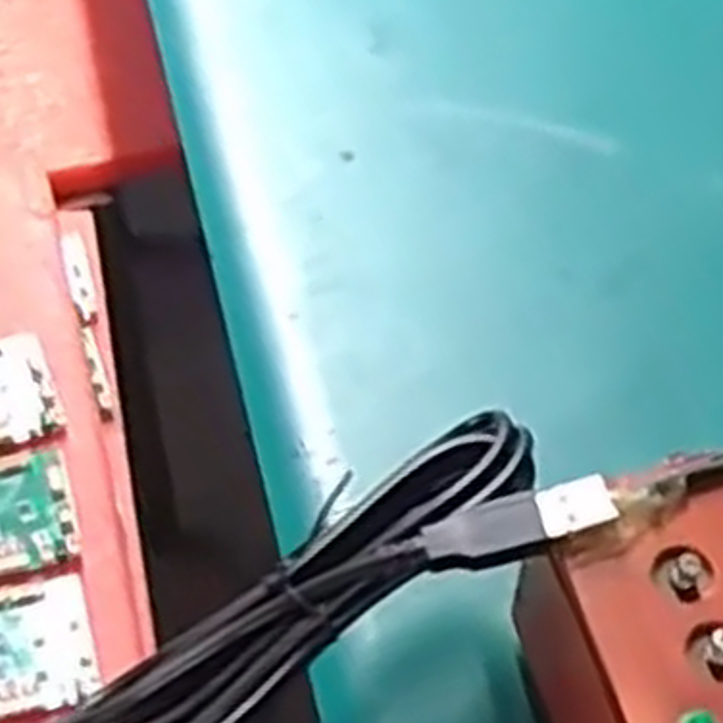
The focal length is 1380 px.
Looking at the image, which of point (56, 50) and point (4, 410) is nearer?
point (4, 410)

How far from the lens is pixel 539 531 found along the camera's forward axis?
0.344 m

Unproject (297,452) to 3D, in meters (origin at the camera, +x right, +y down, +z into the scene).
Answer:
(-0.021, 0.030, 0.459)

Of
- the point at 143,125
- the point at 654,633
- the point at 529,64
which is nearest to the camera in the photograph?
the point at 654,633

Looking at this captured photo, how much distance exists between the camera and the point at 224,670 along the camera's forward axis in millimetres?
345

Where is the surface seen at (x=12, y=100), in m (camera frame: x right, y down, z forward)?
(-0.224, -0.168, 0.918)

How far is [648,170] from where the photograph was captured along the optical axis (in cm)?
53.6

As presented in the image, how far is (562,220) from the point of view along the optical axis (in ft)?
1.721

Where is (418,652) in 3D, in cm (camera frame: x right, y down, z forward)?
(1.7, 8.8, 41.6)

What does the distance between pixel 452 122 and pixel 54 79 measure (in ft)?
1.445

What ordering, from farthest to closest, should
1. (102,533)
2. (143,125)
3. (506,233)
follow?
(143,125) → (102,533) → (506,233)

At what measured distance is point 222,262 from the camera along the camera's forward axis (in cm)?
50.4

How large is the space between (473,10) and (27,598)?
0.321 meters

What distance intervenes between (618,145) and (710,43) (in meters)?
0.073

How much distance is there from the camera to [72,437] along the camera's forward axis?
664 mm

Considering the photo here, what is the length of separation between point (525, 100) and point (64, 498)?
10.77 inches

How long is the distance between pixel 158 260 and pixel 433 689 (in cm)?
110.5

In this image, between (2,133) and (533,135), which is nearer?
(533,135)

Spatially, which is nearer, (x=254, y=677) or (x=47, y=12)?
(x=254, y=677)

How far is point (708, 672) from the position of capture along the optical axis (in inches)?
12.92

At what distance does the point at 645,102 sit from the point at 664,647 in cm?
29.4

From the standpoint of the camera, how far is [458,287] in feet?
1.664

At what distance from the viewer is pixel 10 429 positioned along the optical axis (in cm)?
65.4
